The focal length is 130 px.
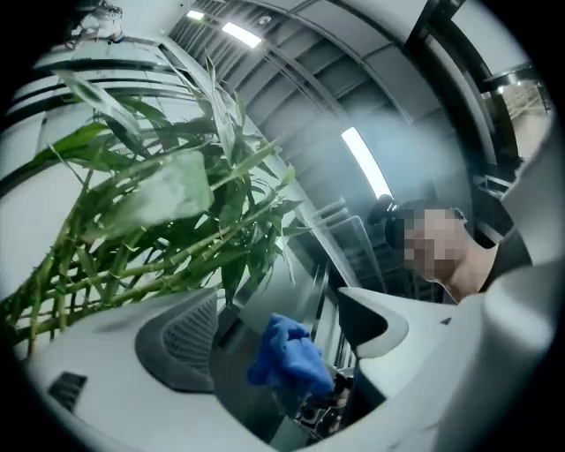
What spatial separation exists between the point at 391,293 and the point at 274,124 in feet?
14.780

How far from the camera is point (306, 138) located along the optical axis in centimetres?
195.5

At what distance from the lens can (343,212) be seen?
73.24 inches

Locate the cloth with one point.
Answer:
(287, 358)

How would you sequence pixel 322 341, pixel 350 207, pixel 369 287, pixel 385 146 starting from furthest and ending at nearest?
pixel 369 287 → pixel 350 207 → pixel 385 146 → pixel 322 341

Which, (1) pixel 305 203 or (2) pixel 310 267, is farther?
(1) pixel 305 203

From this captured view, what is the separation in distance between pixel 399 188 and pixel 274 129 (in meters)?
2.328

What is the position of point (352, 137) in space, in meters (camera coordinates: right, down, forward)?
(0.919, -1.141, 1.445)

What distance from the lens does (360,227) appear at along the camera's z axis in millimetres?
1858

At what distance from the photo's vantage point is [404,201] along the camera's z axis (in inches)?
69.00

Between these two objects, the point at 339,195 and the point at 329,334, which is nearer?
the point at 329,334

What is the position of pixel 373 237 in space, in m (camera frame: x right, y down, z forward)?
(1.743, 0.241, 2.248)

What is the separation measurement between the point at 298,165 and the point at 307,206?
29.40 inches

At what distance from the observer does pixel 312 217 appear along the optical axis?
2.081 meters

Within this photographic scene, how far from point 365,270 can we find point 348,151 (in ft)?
8.060

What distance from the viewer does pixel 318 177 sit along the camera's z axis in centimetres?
219.3

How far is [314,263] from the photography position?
1.767 metres

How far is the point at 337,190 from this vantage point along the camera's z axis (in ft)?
7.094
